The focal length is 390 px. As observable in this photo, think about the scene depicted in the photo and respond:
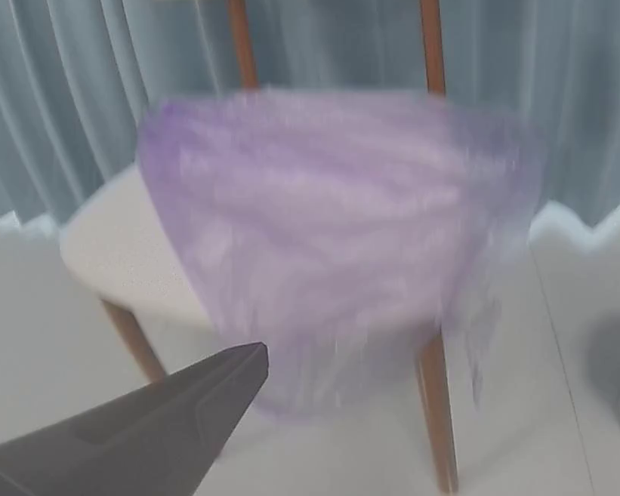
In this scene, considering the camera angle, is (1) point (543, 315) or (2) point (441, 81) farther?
(1) point (543, 315)

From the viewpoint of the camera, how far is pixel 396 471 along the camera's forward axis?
22.16 inches

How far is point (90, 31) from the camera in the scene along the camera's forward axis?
0.76m

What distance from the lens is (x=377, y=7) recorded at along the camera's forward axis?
2.014 ft

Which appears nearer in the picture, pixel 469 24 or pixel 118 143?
pixel 469 24

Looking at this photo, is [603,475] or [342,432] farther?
[342,432]

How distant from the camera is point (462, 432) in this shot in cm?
57.4

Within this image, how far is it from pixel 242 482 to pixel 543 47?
0.87m

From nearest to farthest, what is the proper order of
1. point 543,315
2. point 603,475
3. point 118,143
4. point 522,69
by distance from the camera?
point 603,475, point 522,69, point 543,315, point 118,143

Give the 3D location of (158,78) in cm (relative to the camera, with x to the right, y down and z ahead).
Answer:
(-31.8, -31.8, 74.9)

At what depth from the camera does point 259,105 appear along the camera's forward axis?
1.317ft

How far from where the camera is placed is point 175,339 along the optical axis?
0.85 meters

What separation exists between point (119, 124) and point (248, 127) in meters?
0.67

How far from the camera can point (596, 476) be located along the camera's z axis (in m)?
0.45

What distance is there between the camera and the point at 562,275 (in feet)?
2.37

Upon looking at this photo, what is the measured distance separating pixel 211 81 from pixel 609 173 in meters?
0.82

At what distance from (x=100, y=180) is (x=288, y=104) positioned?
82.2cm

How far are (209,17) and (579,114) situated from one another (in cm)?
74.8

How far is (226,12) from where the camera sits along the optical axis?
612 millimetres

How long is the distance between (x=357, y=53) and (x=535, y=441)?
727mm

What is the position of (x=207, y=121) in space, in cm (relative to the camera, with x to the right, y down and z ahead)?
(-10.9, -12.3, 39.6)

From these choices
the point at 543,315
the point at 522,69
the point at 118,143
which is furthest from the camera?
the point at 118,143

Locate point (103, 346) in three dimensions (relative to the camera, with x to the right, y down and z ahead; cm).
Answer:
(-45.2, 22.2, 86.4)
